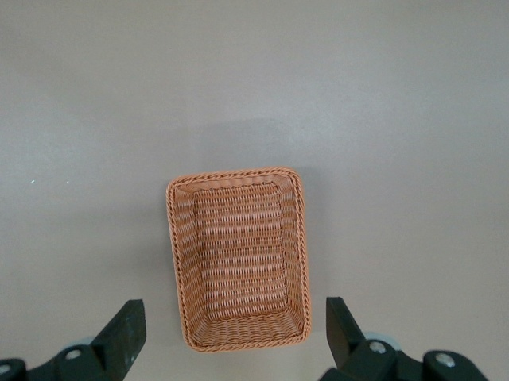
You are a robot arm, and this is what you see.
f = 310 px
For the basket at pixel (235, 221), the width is 24.4 centimetres.
